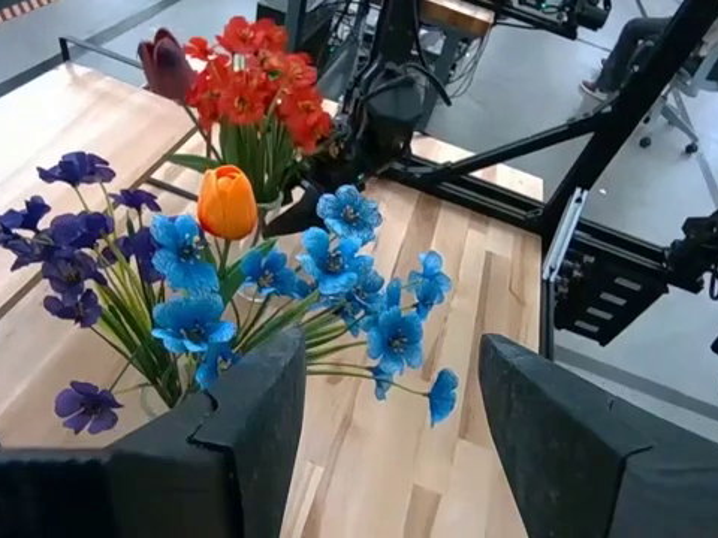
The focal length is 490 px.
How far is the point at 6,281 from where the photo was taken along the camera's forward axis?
39.3 centimetres

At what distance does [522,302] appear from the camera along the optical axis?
2.383 ft

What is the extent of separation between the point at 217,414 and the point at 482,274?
71.4cm

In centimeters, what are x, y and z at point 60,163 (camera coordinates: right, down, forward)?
(-18.1, -6.4, 29.0)

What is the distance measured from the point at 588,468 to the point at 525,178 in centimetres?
94.3

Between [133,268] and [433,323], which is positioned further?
[433,323]

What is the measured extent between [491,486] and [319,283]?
16.73 inches

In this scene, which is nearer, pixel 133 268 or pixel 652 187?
pixel 133 268

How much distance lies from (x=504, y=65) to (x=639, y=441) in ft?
12.287

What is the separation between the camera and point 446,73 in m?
1.709

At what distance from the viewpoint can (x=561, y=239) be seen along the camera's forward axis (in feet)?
2.542

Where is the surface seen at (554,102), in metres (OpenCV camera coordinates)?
(1.271, -1.087, 3.157)

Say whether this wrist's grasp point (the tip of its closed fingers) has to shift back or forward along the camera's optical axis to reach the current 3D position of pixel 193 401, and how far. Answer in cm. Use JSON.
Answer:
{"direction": "back", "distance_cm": 3.7}

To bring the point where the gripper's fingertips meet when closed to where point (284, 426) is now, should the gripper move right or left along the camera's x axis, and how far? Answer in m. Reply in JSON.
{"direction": "left", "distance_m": 0.024}

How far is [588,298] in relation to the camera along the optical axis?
2.938ft

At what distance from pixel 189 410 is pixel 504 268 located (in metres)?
0.747

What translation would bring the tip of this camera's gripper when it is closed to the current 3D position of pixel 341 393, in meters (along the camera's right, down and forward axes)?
(-0.030, 0.124, 0.449)

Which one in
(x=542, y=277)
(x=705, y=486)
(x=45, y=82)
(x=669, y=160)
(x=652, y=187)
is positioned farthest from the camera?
(x=669, y=160)

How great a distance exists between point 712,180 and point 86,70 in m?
3.641

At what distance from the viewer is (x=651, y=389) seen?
1.850m

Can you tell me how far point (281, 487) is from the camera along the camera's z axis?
0.097 metres

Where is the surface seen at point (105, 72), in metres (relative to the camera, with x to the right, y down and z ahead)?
(-0.326, -0.253, 0.618)

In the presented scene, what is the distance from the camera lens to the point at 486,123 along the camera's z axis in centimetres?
278.4

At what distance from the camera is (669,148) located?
10.854 ft

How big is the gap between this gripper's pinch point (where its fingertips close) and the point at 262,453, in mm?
41

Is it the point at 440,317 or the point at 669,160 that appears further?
the point at 669,160

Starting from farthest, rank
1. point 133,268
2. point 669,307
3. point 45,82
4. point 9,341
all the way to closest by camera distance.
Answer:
point 669,307 > point 45,82 > point 9,341 > point 133,268
